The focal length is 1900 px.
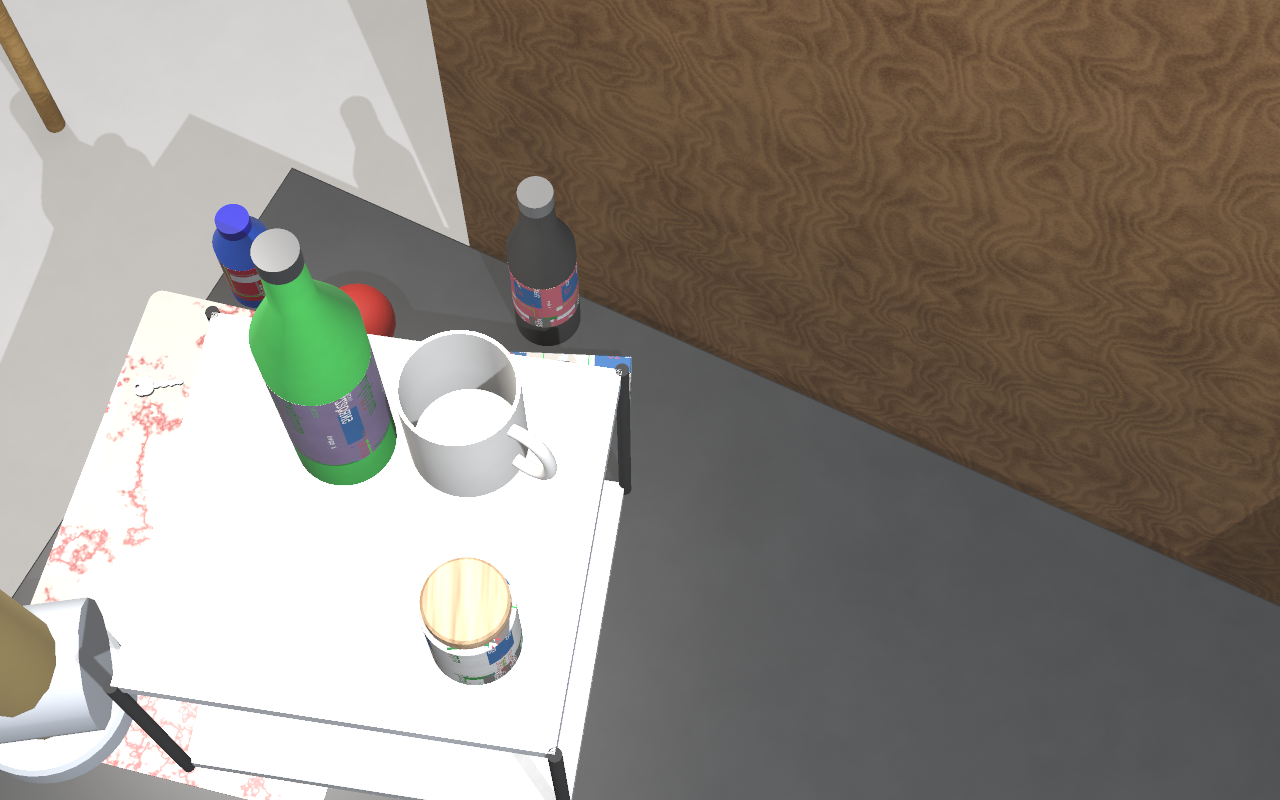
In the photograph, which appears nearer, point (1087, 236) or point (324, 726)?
point (324, 726)

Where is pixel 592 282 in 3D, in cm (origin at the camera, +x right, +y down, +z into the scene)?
(-6.0, -14.9, 240.8)

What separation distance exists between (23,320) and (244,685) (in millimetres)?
1400

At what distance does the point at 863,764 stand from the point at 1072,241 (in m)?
0.556

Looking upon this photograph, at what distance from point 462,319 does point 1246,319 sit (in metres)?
0.736

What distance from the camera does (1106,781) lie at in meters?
1.585

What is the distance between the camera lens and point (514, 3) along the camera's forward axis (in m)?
1.913

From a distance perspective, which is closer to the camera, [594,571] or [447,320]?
[594,571]

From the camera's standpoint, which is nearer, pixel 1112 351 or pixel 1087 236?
pixel 1087 236

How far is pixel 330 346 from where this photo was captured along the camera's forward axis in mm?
1233

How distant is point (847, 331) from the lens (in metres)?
2.197

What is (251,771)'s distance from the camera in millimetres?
1573

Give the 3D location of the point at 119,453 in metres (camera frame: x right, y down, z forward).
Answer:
(-0.466, 0.048, 1.703)

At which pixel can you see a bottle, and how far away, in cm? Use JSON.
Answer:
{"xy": [543, 267], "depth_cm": 161.1}

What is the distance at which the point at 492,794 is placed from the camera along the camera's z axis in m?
1.565

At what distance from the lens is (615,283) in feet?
7.803

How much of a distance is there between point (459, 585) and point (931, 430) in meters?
1.150

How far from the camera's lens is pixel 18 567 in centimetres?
245.9
